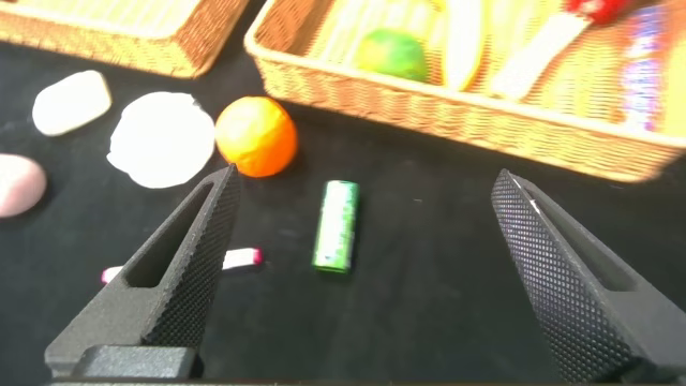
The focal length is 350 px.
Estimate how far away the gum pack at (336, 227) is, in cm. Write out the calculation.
Actual size ≈ 8.4 cm
Edge pixels: (330, 272), (343, 180)
Apparent size = √((343 − 330)² + (272 − 180)²) = 93 px
Depth = focal length × actual size ÷ apparent size = 350 × 8.4 ÷ 93 = 31.6 cm
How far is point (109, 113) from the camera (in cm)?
42.5
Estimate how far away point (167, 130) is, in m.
0.367
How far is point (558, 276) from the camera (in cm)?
8.7
